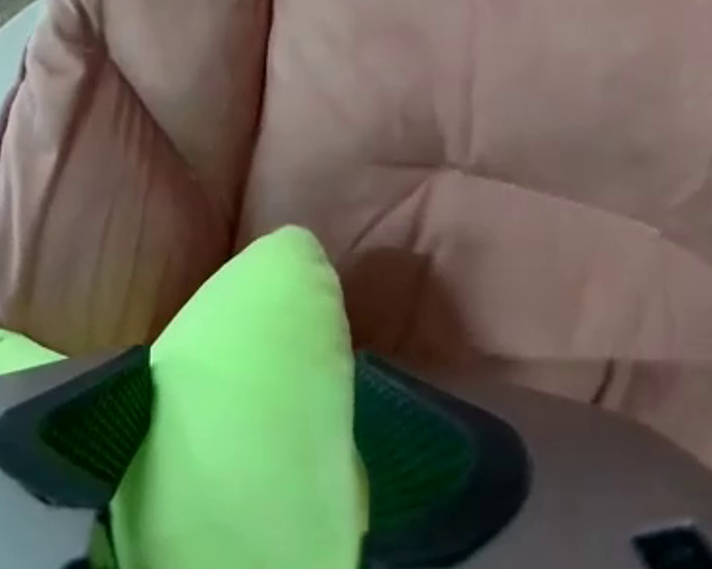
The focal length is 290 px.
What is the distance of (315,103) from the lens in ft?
0.43

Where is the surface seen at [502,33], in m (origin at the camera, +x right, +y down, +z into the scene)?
(0.066, -0.091, 0.091)

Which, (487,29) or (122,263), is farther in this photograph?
(122,263)

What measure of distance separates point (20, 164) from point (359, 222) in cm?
22.1

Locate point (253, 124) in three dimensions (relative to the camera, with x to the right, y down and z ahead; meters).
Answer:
(-0.058, -0.097, 0.153)

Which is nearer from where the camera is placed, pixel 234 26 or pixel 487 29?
pixel 487 29

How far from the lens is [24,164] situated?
0.09 metres

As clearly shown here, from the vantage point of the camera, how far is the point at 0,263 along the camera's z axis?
0.10m

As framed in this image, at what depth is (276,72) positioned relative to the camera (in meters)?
0.13

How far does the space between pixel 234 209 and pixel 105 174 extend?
87 mm

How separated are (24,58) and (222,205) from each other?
0.654ft

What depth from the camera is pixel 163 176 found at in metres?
0.14

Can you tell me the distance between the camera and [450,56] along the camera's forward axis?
10.0 cm

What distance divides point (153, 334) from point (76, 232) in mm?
83

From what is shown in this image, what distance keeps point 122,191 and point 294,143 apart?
0.349ft

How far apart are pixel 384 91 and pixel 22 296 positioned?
0.788 ft

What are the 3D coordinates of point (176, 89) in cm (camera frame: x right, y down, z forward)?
(-9.7, -11.0, 12.0)

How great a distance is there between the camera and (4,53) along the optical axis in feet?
0.72

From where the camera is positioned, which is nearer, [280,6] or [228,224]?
[280,6]

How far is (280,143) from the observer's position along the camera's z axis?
0.495 ft

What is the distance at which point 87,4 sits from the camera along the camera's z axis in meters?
0.07
